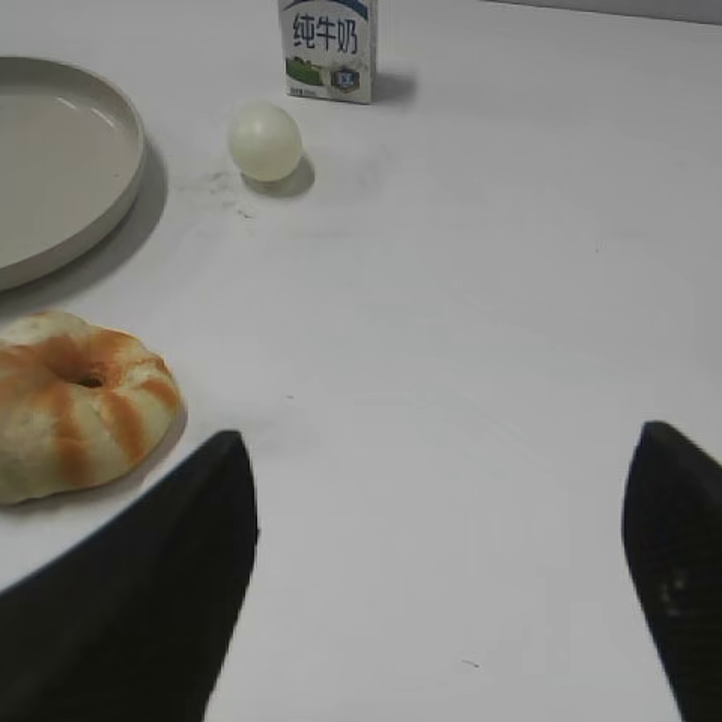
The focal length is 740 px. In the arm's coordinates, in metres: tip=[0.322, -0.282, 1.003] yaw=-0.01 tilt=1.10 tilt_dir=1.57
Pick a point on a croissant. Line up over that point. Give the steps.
Croissant: at (60, 402)
Spot straight below the gripper: below the picture
Offset right in the picture ≈ -0.170 m
Offset up in the picture ≈ 0.130 m
Picture right, in the arm's axes = (cos(yaw), sin(yaw)) = (cos(-0.01), sin(-0.01)) = (1.000, -0.010)
Picture up, in the arm's axes = (-sin(yaw), cos(yaw)) = (0.010, 1.000)
Move = offset right × picture right + offset up × picture up = -0.170 × (1.000, -0.010) + 0.130 × (0.010, 1.000) = (-0.169, 0.132) m
New position = tip + move = (0.322, -0.282) + (-0.169, 0.132) = (0.153, -0.150) m
Distance to move = √((-0.169)² + 0.132²) = 0.214 m
Lined up before the move (within 0.02 m)? 0.214 ≥ 0.02, so no
